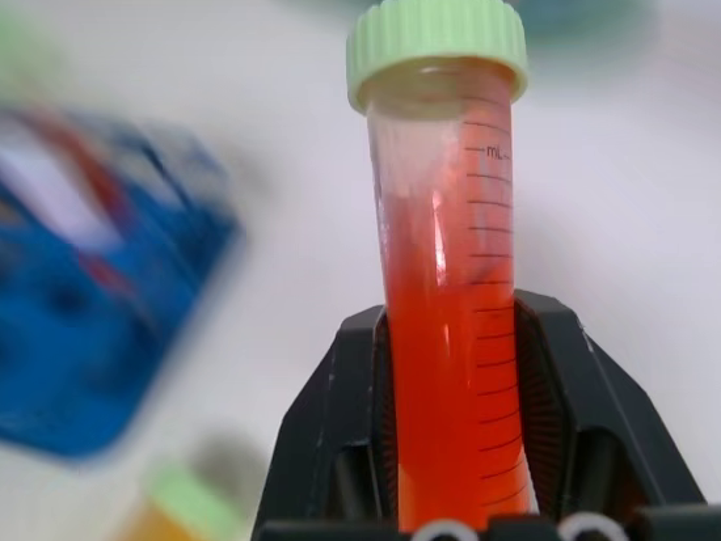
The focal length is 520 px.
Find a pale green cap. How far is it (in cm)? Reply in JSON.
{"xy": [418, 25], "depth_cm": 8.1}
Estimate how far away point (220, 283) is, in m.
0.217
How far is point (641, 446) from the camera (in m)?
0.064
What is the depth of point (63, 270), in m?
0.170
